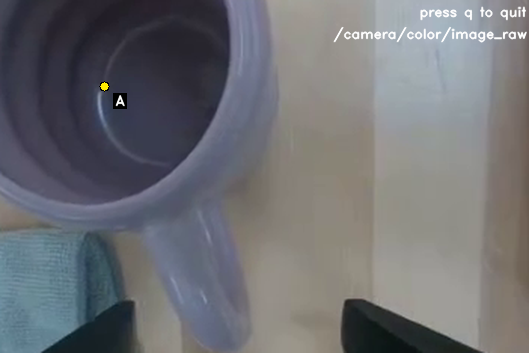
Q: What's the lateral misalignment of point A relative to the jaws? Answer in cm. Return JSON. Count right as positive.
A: {"right_cm": -4.9}
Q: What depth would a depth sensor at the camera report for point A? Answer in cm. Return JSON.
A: {"answer_cm": 20.9}
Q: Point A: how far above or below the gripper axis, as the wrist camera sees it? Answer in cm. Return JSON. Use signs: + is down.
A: {"down_cm": -4.1}
